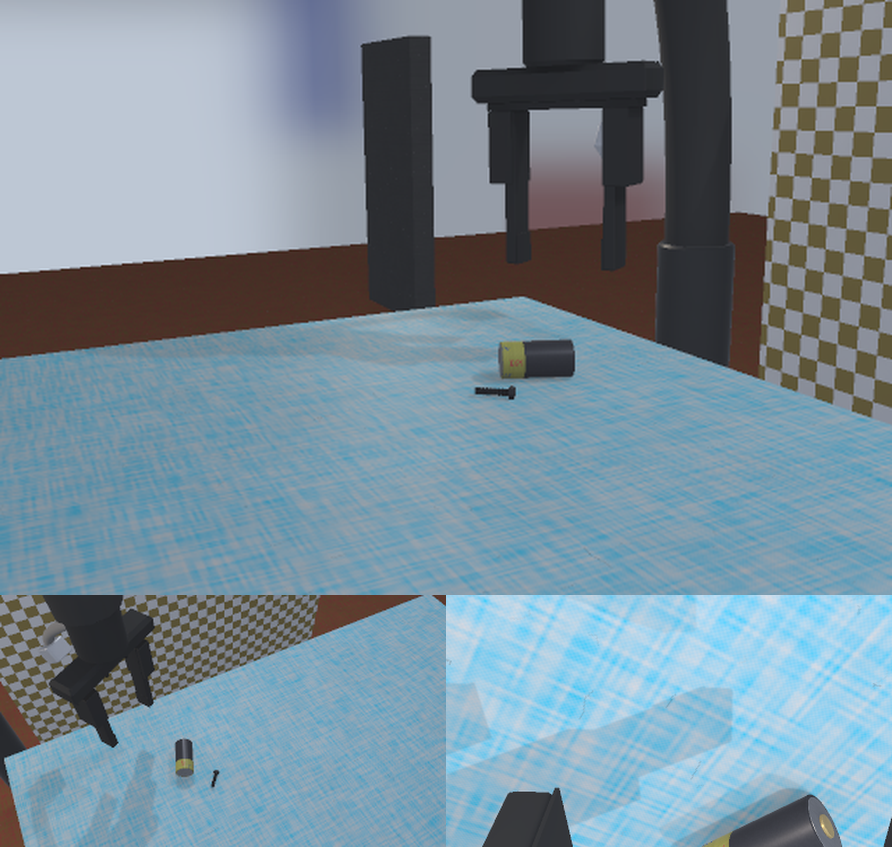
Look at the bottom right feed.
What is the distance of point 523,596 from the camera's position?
160 millimetres

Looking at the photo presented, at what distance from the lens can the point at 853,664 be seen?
0.164 metres

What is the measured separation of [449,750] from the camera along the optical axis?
203 millimetres

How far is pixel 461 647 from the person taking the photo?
17.4 cm

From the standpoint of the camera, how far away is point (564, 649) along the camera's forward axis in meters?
0.171

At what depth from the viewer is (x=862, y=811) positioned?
0.678 ft

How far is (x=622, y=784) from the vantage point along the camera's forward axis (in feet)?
0.680

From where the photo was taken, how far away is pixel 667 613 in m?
0.159

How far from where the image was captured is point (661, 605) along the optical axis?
0.516ft
